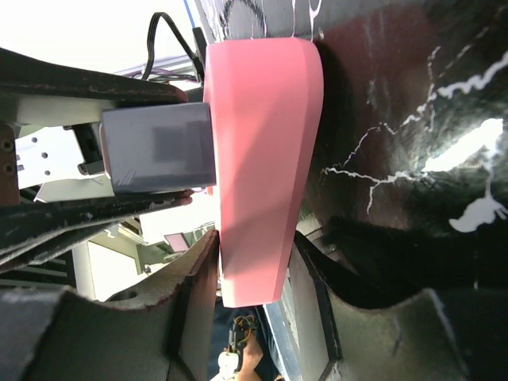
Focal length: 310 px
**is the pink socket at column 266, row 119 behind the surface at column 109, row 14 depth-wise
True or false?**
False.

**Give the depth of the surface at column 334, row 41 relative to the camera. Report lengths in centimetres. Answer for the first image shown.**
7.8

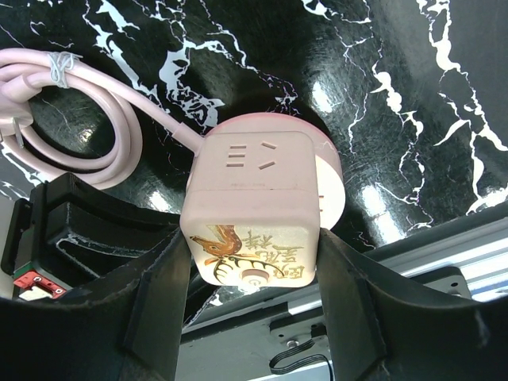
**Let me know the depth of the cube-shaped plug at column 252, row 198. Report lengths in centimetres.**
12.2

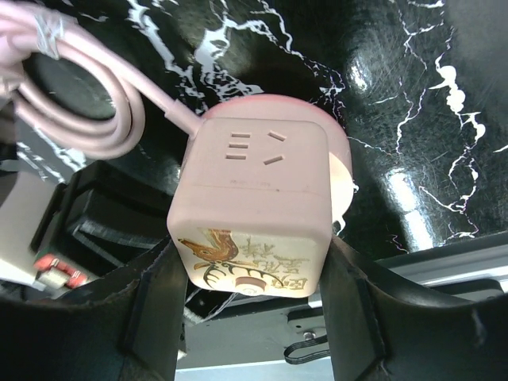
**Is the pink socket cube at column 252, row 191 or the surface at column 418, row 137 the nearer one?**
pink socket cube at column 252, row 191

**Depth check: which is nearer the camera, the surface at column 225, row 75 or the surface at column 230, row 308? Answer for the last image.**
surface at column 225, row 75

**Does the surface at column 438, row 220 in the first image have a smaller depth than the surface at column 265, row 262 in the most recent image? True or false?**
True.

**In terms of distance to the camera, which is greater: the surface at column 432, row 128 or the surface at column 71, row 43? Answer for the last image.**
surface at column 432, row 128

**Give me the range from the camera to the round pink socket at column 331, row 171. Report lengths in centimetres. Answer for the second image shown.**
17.1

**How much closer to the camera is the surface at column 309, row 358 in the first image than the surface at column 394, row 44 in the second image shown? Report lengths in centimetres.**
8.4

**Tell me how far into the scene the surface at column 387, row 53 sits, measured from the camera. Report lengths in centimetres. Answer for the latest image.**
15.7

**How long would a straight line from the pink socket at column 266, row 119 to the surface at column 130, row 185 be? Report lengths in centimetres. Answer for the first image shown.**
4.9

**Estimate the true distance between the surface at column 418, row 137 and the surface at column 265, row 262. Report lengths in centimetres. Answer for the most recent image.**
12.8

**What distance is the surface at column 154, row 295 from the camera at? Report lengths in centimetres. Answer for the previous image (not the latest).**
9.4

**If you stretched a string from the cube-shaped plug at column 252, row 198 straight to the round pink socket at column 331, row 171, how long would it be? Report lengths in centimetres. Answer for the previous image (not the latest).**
6.7

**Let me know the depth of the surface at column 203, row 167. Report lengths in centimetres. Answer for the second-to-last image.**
13.8

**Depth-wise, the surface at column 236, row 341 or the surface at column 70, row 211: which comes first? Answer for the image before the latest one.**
surface at column 70, row 211

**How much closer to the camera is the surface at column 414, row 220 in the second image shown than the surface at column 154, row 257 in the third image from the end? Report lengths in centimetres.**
388.1

